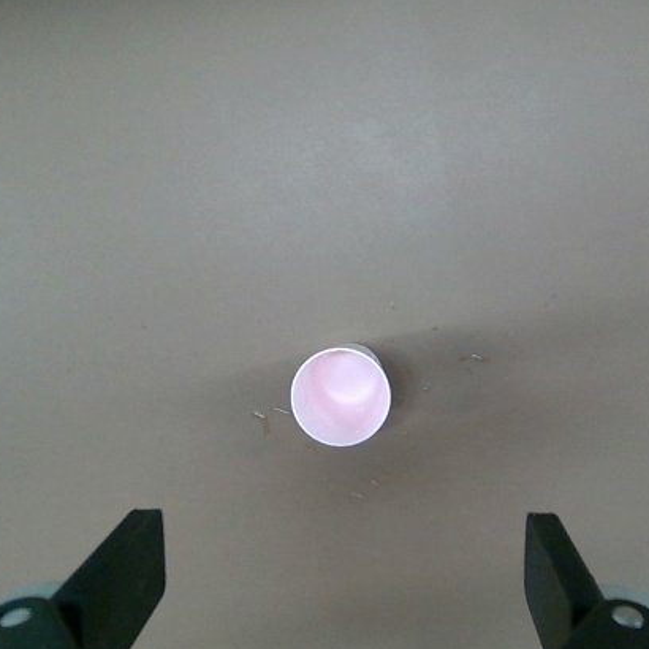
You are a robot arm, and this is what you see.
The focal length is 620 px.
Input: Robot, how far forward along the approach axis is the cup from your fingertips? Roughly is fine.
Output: 37cm
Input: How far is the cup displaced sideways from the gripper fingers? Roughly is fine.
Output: 3cm left
